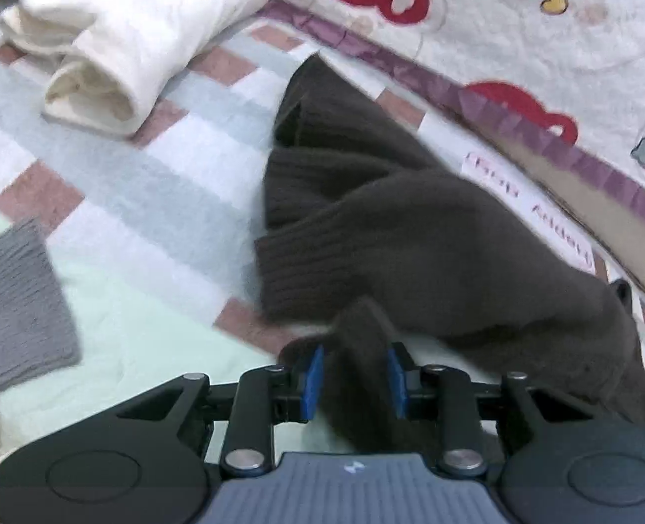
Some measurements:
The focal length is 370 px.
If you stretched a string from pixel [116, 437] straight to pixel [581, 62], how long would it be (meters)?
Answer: They're about 0.610 meters apart.
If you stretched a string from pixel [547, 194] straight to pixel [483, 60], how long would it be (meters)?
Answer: They're about 0.246 meters apart.
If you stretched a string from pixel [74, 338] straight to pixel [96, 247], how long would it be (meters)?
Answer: They're about 0.071 meters apart.
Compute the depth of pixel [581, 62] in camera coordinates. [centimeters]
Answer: 38.2 centimeters or so.
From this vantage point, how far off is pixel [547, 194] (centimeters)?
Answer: Maybe 53.7 centimeters.
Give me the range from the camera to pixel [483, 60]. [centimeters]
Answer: The camera is 45.1 centimeters from pixel [483, 60].
